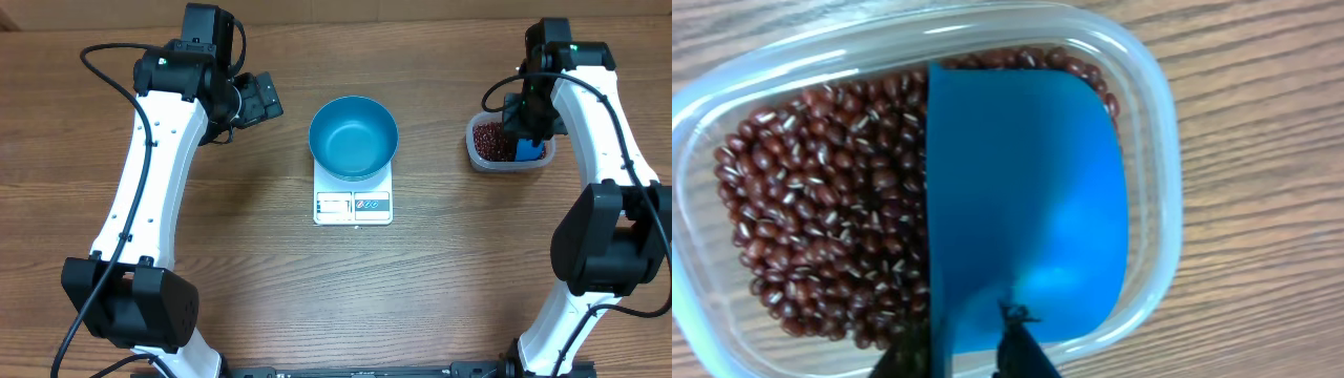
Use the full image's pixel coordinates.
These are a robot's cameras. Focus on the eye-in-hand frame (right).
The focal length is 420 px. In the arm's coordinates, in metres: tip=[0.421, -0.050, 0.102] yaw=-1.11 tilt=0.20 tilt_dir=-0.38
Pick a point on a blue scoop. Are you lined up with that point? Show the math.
Blue scoop: pixel (1023, 201)
Spot straight below the gripper: (942, 194)
Offset right in the picture ≈ 0.014 m
Offset up in the picture ≈ 0.029 m
Picture right, in the arm's axes = (cos(yaw), sin(yaw)) = (cos(-1.11), sin(-1.11)) = (0.445, -0.896)
Picture up, in the arm's axes = (-sin(yaw), cos(yaw)) = (0.896, 0.445)
Move = offset right * picture right + offset up * picture up = 0.014 * (0.445, -0.896) + 0.029 * (0.896, 0.445) = (0.032, 0.000) m
Goal = tip + move = (0.421, -0.050) + (0.032, 0.000) = (0.453, -0.050) m
Distance to move = sqrt(0.032^2 + 0.000^2) = 0.032 m
Lined up (within 0.02 m)? 0.032 >= 0.02, so no
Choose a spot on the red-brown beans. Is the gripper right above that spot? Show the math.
Red-brown beans: pixel (824, 215)
Spot straight below the gripper: (942, 194)
Offset right in the picture ≈ -0.041 m
Offset up in the picture ≈ 0.012 m (measured in the arm's xy plane; from this camera angle, the point appears below the landing spot)
Picture right, in the arm's axes = (cos(yaw), sin(yaw)) = (cos(-1.11), sin(-1.11)) = (0.445, -0.896)
Picture up, in the arm's axes = (-sin(yaw), cos(yaw)) = (0.896, 0.445)
Move = offset right * picture right + offset up * picture up = -0.041 * (0.445, -0.896) + 0.012 * (0.896, 0.445) = (-0.007, 0.042) m
Goal = tip + move = (0.421, -0.050) + (-0.007, 0.042) = (0.414, -0.008) m
Distance to move = sqrt((-0.007)^2 + 0.042^2) = 0.043 m
Lined up (within 0.02 m)? 0.043 >= 0.02, so no
